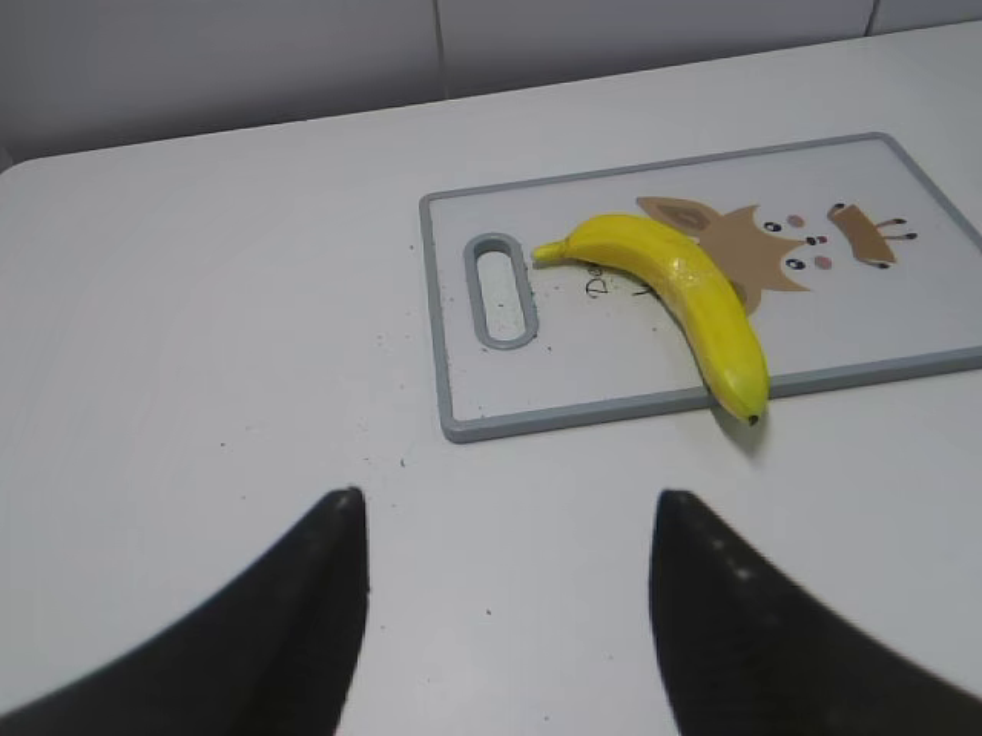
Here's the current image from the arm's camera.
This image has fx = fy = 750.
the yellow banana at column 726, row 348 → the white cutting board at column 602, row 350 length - 7.7 centimetres
